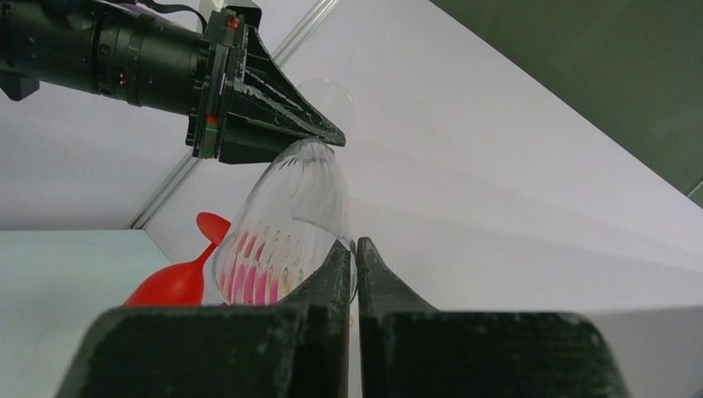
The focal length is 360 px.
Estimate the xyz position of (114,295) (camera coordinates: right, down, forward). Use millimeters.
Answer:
(-477, 191, 702)

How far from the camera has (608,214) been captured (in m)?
0.77

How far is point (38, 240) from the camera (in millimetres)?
672

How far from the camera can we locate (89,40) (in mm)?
201

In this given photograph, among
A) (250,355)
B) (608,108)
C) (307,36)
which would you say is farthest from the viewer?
(608,108)

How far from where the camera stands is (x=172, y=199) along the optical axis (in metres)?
0.97

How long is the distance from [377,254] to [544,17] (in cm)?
230.9

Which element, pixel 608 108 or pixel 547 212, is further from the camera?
pixel 608 108

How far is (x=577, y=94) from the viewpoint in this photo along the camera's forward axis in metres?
1.92

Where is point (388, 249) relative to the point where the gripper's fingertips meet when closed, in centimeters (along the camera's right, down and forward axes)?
(8.1, 10.0, 70.2)

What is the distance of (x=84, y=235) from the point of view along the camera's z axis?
77.3 centimetres

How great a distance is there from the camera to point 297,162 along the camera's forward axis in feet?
0.60

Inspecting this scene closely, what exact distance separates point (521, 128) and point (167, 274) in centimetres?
76.2

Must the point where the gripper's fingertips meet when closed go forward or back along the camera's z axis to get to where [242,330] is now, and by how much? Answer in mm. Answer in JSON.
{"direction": "back", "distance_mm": 117}

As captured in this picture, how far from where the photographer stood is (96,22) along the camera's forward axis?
0.20 m

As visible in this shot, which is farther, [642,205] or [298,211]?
[642,205]

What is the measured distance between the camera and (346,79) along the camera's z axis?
2.965ft

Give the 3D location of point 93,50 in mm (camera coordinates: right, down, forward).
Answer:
(-151, -86, 204)

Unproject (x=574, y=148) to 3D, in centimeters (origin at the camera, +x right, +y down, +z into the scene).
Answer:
(48.9, -11.3, 78.6)

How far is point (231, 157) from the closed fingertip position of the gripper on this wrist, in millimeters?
134

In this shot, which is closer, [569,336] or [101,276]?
[569,336]

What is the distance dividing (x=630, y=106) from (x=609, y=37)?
0.35 metres

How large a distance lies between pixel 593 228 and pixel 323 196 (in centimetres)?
81.3

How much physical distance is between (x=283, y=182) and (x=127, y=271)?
0.79 metres

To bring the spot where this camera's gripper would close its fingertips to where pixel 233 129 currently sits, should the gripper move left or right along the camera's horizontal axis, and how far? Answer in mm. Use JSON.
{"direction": "left", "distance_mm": 79}

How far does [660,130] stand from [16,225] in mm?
2334

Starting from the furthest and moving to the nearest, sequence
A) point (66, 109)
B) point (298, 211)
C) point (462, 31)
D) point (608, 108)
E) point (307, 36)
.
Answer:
point (608, 108), point (307, 36), point (462, 31), point (66, 109), point (298, 211)
